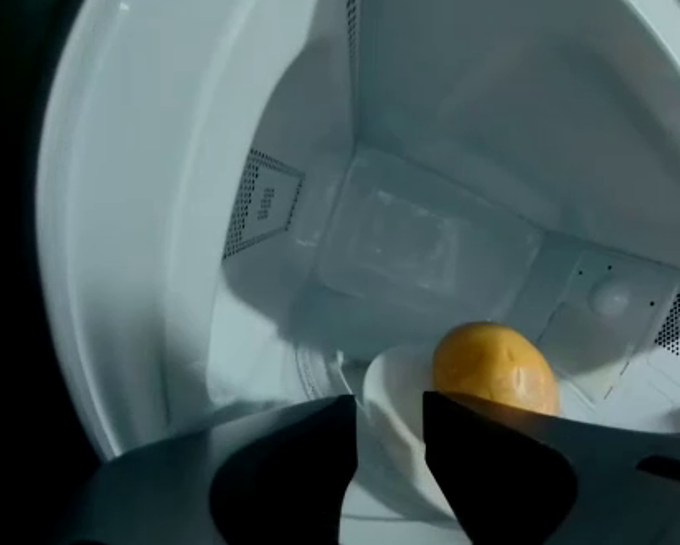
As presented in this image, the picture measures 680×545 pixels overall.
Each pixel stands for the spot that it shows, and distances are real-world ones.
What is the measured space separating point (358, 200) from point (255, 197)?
16.2 centimetres

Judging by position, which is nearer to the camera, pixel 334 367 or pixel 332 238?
pixel 334 367

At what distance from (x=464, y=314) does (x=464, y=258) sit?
82mm

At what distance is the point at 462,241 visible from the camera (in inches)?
11.22

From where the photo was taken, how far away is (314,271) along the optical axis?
293mm

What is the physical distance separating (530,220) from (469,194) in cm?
9.0

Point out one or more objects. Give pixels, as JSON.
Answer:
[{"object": "white plate", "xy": [398, 387]}, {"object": "microwave", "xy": [552, 108]}, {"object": "food", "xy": [495, 369]}]

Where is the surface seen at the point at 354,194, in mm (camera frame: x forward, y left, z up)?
(278, -14, 89)

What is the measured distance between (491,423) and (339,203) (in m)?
0.259

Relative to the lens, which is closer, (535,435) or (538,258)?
(535,435)

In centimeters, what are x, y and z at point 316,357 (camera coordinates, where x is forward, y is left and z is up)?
(17.6, 1.8, -6.1)

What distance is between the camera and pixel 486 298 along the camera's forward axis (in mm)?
306

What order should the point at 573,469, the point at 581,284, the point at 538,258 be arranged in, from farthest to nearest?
1. the point at 538,258
2. the point at 581,284
3. the point at 573,469

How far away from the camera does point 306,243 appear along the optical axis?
0.268 meters

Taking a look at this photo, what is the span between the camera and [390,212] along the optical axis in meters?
0.282

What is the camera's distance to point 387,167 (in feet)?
0.870

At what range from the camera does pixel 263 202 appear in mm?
153

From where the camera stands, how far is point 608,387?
0.430 ft
